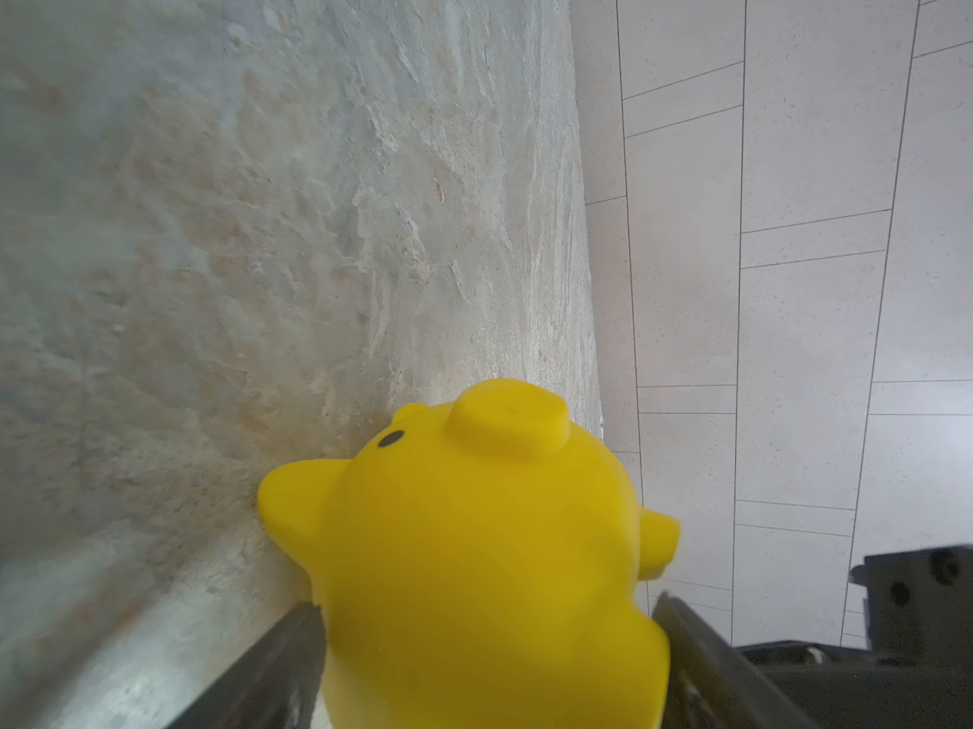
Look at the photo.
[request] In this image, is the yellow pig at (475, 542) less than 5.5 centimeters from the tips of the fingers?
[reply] yes
